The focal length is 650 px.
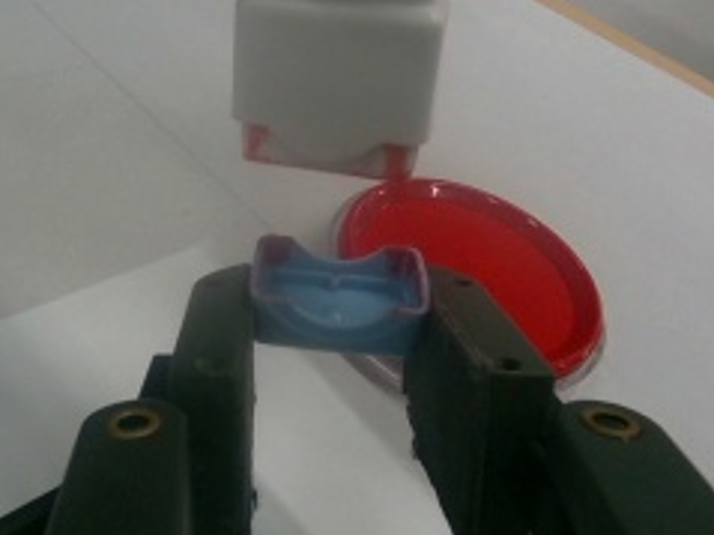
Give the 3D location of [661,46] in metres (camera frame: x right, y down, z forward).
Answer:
(0.673, -0.494, 1.557)

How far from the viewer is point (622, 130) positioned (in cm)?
31.4

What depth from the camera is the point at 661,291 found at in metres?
0.230

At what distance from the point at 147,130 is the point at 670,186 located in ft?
0.696

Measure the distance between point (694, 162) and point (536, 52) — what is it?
97 mm

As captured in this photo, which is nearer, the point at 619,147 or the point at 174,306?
the point at 174,306

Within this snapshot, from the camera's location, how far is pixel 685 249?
254mm

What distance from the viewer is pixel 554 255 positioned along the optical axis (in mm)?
200

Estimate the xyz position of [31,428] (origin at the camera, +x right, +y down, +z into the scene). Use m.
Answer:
(-0.067, 0.033, 0.125)

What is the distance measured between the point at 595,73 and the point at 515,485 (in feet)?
1.065

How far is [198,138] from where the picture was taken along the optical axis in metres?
0.213

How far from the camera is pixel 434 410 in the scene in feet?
0.289

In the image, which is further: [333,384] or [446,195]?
[446,195]

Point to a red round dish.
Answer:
(479, 267)

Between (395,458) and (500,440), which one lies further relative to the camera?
(395,458)

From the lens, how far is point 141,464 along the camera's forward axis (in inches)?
2.27

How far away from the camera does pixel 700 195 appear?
28.8cm

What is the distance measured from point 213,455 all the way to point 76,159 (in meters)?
0.149
